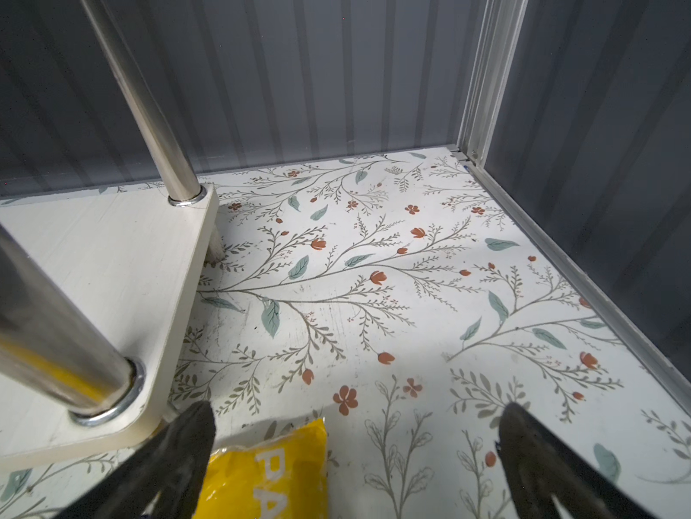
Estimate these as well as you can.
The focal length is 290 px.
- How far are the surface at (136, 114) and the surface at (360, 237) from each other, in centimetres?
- I'd say 20.1cm.
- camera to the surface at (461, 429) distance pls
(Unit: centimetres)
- Somewhere near 17.8cm.
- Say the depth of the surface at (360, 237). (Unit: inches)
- Depth: 12.0in.
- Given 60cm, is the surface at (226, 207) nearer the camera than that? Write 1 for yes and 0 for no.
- 1
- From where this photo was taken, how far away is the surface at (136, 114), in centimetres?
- The surface at (136, 114) sits about 20.0cm away.
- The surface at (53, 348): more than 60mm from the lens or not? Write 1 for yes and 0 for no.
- 1
